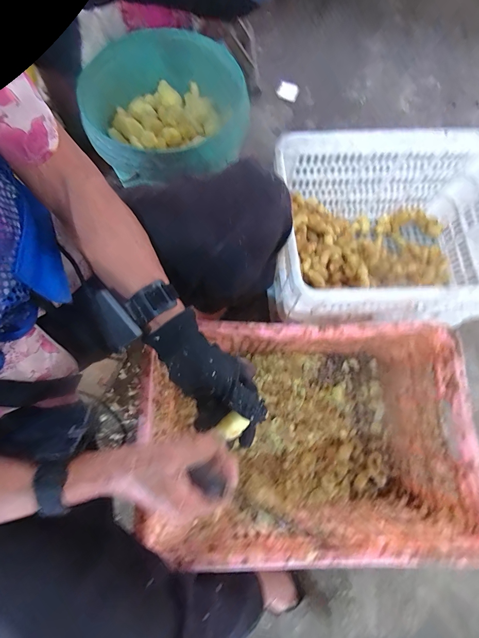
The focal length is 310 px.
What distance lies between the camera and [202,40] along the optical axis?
60.1 cm

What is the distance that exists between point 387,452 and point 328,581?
291 millimetres

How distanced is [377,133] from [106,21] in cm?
81.2

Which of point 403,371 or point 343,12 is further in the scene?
point 343,12

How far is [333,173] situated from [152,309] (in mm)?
590

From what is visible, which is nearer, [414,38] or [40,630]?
[40,630]

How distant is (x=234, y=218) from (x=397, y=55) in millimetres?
1245

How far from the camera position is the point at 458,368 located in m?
0.517

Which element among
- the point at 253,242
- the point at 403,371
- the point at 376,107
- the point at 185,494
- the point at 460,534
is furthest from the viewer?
the point at 376,107

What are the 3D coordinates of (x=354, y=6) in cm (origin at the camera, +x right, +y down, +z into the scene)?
(42.0, -113.8, 113.0)

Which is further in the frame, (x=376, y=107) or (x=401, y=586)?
(x=376, y=107)

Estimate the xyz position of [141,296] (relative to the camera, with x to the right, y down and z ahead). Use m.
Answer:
(-0.110, -0.025, 0.348)

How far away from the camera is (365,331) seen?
0.526 meters

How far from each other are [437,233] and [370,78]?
63.3 cm

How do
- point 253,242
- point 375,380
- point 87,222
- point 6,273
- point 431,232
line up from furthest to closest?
1. point 431,232
2. point 375,380
3. point 253,242
4. point 87,222
5. point 6,273

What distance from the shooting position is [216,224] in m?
0.374

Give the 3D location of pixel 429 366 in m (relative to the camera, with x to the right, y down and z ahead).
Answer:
(0.351, 0.088, 0.571)

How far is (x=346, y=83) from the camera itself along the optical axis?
1.086 metres

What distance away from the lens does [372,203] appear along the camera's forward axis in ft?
2.726

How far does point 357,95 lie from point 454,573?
4.468 ft

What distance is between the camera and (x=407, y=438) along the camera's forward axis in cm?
64.4

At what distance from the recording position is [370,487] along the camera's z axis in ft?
2.261

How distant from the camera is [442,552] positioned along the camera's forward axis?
1.471ft
